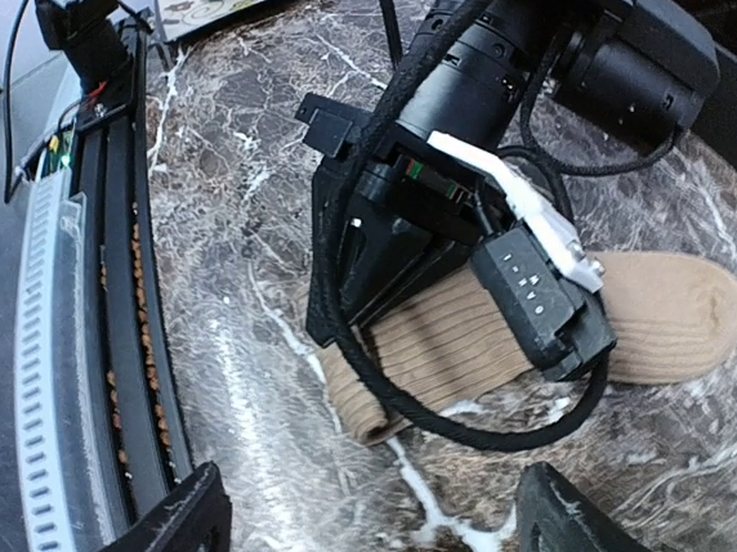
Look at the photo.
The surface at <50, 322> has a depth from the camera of 24.5 centimeters.
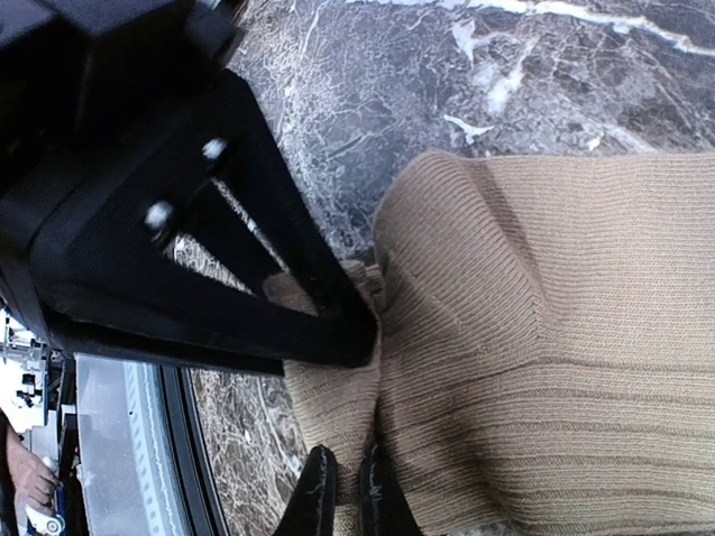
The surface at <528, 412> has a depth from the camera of 6.8 centimeters.
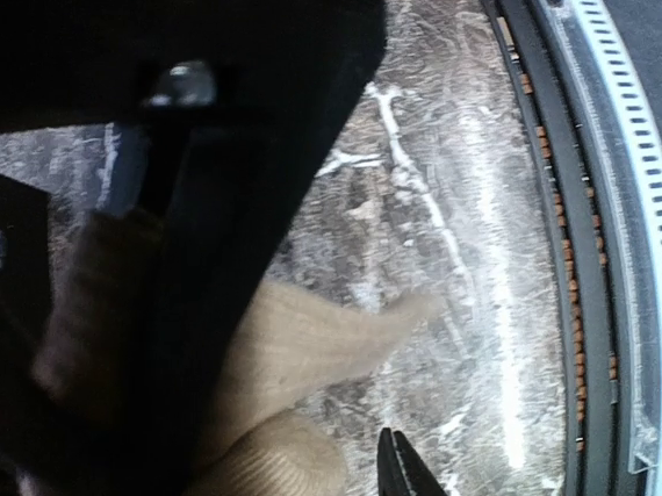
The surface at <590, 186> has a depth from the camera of 25.0 centimeters.
